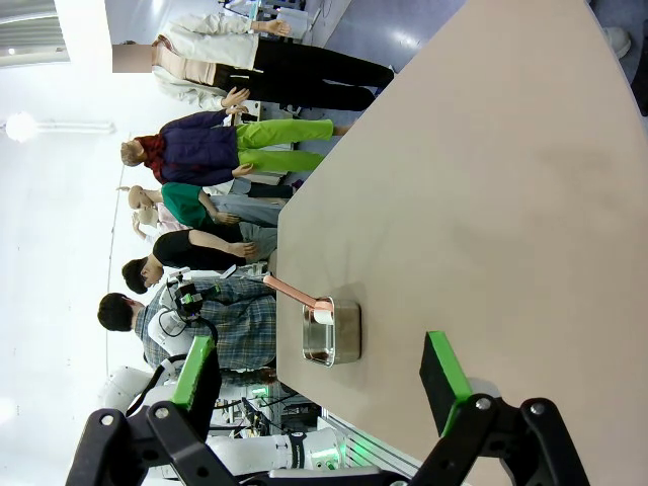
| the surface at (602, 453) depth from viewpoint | 0.20 m |
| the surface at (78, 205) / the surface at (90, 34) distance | 2.34 m |
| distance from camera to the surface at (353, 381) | 0.65 m |
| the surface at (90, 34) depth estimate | 3.35 m |
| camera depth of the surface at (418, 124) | 0.51 m |
